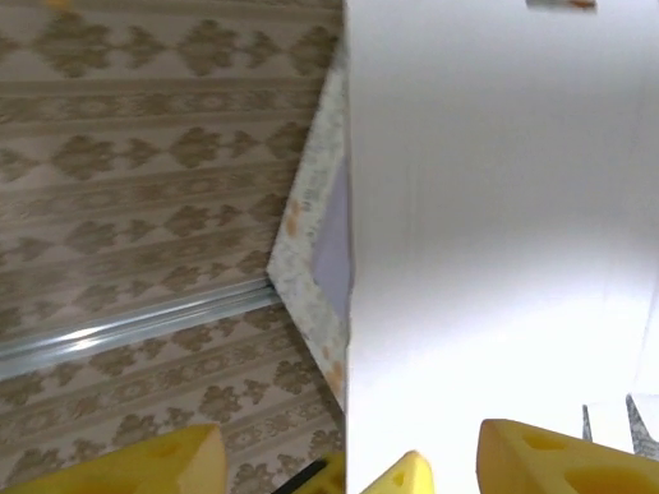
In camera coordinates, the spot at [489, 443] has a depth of 9 centimeters.
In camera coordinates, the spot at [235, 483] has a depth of 76 centimeters.
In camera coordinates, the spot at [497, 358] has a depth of 19 centimeters.
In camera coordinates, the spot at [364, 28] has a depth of 13 centimeters.
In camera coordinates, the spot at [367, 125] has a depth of 14 centimeters.
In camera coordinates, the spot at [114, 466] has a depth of 7 centimeters.
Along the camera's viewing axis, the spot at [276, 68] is 63 centimeters out.
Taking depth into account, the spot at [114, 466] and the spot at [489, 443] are 6 centimeters apart.
